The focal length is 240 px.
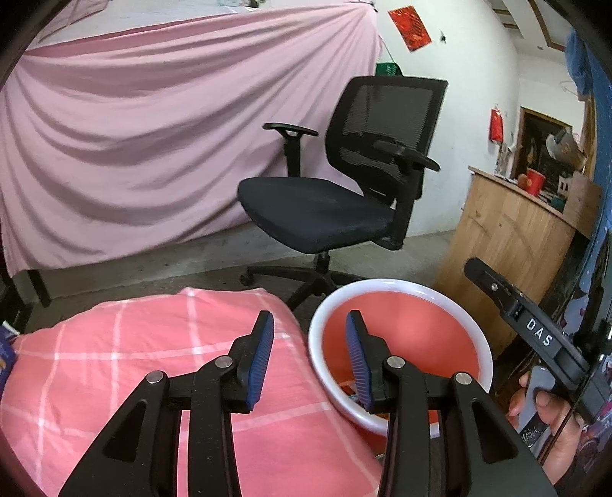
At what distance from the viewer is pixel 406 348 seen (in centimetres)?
39.9

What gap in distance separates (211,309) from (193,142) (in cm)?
75.4

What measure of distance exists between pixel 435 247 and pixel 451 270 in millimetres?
1159

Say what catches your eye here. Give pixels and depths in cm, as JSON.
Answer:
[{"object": "black office chair", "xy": [344, 199], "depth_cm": 70.5}, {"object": "wooden counter", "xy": [505, 233], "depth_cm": 52.2}, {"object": "pink sheet", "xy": [153, 134], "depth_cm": 63.2}, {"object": "pink checked cloth", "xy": [134, 344], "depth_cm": 20.2}]

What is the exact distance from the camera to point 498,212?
53.3 centimetres

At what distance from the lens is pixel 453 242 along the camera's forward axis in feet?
2.284

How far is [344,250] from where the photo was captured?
4.824ft

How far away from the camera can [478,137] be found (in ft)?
5.421

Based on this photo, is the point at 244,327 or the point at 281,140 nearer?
the point at 244,327

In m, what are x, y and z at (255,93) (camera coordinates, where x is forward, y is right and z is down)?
(0.752, -0.205, -0.653)

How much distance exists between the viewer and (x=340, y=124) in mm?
819

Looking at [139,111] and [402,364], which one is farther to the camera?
[139,111]

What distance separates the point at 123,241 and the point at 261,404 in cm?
92.2

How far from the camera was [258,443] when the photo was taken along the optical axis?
0.460 feet

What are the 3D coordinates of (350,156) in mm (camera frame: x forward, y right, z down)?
(845, 170, -397)

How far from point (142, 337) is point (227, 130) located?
82.7cm

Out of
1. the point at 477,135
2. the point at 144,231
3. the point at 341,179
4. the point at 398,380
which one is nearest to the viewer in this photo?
the point at 398,380

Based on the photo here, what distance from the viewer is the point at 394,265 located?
1.412 metres
